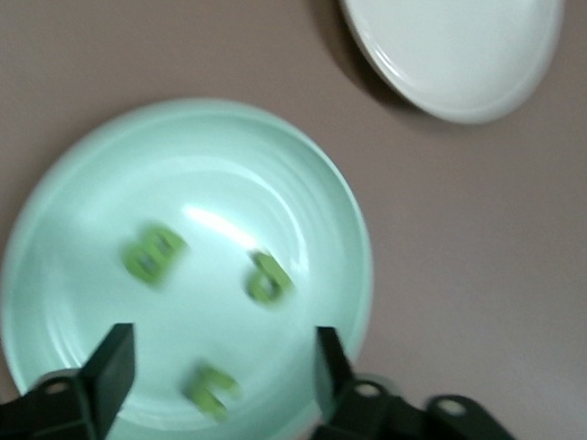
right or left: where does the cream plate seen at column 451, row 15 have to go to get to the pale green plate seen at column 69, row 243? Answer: Left.
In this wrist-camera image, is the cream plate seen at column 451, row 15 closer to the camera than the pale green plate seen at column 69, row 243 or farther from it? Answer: Farther.
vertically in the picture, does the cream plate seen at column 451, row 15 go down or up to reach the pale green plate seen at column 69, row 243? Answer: Down.
